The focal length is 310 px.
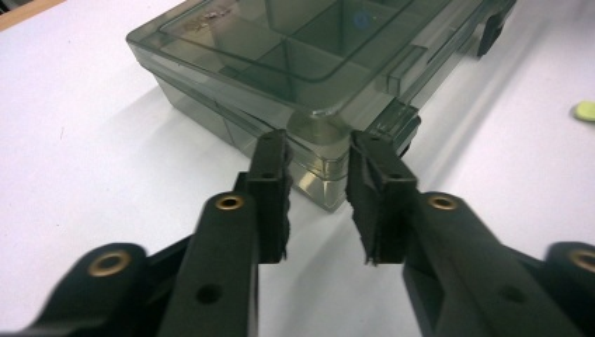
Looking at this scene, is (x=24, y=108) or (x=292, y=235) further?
(x=24, y=108)

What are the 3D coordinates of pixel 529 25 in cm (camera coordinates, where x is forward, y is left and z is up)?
(20.8, -16.0, 9.8)

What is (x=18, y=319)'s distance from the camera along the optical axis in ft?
0.402

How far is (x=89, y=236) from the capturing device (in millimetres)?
142

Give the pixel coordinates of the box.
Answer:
(309, 63)

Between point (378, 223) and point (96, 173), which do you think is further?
point (96, 173)

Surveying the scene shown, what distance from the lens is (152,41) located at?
0.157m

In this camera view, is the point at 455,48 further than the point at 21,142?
No

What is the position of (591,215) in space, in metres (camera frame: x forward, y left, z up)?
(0.127, -0.123, -0.020)

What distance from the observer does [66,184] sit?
16.2 cm

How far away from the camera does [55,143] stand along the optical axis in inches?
7.14

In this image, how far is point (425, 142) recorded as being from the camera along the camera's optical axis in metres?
0.157

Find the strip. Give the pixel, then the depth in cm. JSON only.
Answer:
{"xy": [585, 111], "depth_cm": 15.4}

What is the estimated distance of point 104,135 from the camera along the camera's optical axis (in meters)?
0.182

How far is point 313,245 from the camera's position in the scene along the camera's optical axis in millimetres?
130

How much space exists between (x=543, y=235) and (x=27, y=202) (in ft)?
0.801

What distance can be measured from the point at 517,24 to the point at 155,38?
0.236 m

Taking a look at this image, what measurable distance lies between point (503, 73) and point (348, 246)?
147 millimetres

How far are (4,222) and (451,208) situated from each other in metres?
0.200
